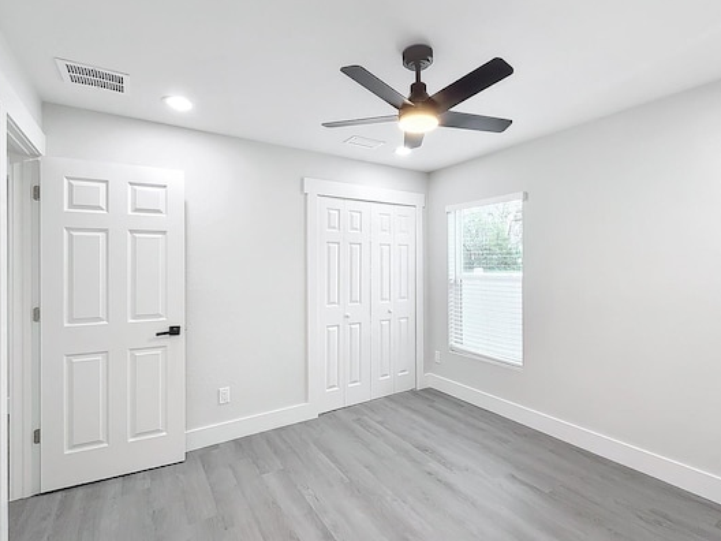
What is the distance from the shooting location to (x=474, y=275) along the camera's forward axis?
157 inches

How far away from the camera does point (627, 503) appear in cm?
224

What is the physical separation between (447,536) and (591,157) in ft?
9.09

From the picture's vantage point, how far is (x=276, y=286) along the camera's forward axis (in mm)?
3513

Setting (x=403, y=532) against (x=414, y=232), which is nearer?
(x=403, y=532)

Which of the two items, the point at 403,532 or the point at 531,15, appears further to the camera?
the point at 403,532

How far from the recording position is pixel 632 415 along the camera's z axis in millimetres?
2646

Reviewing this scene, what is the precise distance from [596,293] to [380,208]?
2.21 meters

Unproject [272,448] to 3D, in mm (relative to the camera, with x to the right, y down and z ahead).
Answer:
(-685, 1405, 3094)

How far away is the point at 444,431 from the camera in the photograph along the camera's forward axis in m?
3.31

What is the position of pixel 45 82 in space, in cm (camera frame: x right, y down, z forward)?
(-186, -112, 239)

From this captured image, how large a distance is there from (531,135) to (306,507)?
3256 millimetres

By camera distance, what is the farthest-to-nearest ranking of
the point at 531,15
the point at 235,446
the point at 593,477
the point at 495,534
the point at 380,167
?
the point at 380,167
the point at 235,446
the point at 593,477
the point at 495,534
the point at 531,15

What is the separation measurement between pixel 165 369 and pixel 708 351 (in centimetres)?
363

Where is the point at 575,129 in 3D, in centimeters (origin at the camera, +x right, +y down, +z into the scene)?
(173, -113, 299)

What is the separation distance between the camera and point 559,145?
3106 millimetres

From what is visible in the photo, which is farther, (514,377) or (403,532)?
(514,377)

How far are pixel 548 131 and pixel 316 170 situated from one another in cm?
208

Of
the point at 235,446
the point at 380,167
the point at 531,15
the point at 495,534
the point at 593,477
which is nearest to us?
the point at 531,15

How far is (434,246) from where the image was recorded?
4.45 m

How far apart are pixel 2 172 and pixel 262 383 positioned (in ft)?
7.53

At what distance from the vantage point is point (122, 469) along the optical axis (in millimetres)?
2749

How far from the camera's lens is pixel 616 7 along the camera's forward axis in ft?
5.32
